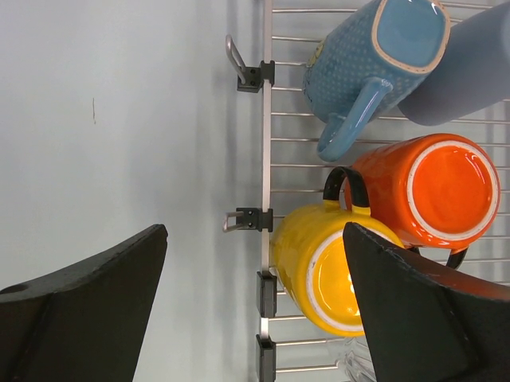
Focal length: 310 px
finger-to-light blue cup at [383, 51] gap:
0.135 metres.
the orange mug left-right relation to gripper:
Right.
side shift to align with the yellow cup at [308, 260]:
Right by 0.034 metres.
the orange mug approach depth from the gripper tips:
0.059 metres.
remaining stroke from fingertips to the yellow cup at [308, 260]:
0.011 metres.
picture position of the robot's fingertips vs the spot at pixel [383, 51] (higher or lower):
Lower.
